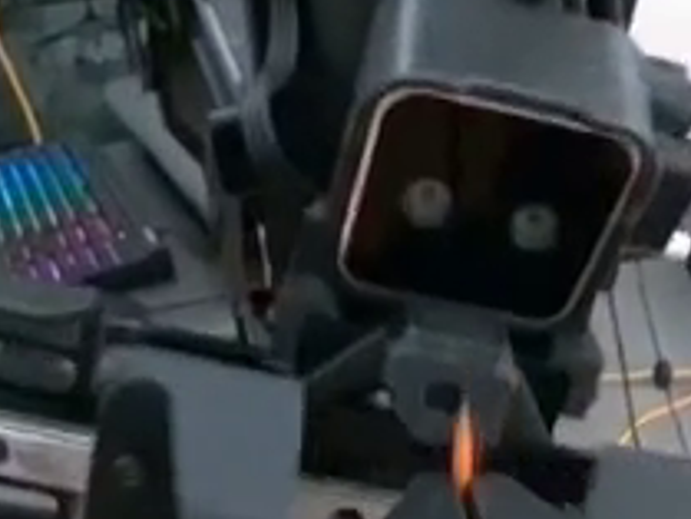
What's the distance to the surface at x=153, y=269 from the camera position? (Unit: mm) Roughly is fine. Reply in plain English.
It's about 1025 mm away.
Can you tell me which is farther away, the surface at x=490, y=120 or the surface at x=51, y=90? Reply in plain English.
the surface at x=51, y=90
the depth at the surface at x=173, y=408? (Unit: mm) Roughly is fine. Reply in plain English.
Roughly 155 mm.
